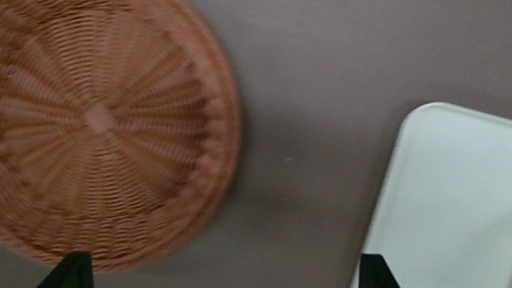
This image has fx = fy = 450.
How far are the fingers' ends from the bare basket located at 85,116? Report lengths in inches. No need to be exact.
13
